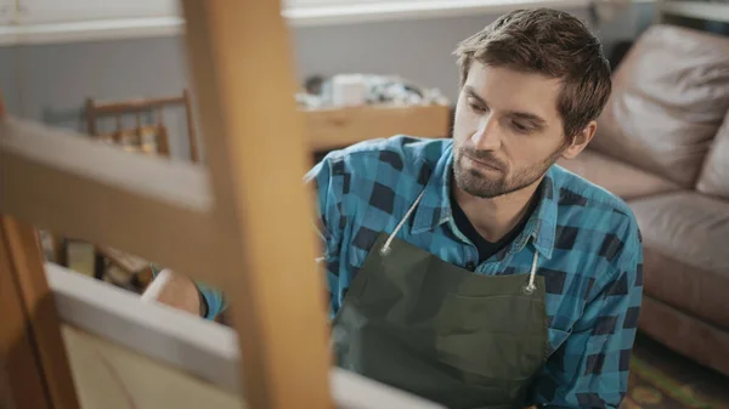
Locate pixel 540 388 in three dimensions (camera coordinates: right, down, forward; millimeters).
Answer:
(309, 325, 1127)

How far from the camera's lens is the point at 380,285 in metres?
1.04

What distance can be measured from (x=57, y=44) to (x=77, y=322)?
88.0 inches

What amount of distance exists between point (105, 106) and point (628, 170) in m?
2.05

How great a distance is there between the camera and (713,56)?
2439 millimetres

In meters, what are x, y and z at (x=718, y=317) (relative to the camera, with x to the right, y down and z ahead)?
(1.00, 0.32, 1.81)

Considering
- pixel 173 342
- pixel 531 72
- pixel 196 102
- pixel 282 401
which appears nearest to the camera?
pixel 196 102

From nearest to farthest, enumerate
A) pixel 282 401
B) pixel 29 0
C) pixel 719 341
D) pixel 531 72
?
pixel 282 401
pixel 531 72
pixel 719 341
pixel 29 0

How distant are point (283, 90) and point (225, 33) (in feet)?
0.12

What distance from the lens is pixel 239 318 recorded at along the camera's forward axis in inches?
13.1

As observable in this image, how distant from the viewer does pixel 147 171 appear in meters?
0.34

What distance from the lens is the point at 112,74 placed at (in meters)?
2.55

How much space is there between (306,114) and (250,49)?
2154mm

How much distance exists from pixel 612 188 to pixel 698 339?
0.62 meters

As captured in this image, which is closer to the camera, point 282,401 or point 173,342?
point 282,401

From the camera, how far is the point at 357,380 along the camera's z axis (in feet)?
1.52

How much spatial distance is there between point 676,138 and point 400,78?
122cm

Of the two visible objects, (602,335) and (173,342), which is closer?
(173,342)

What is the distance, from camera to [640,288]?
1.07 meters

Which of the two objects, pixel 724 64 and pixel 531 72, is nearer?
pixel 531 72

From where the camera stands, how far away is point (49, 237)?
7.58ft

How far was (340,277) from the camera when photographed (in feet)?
3.65

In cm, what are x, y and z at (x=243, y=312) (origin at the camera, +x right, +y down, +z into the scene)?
(-6, 6, 33)
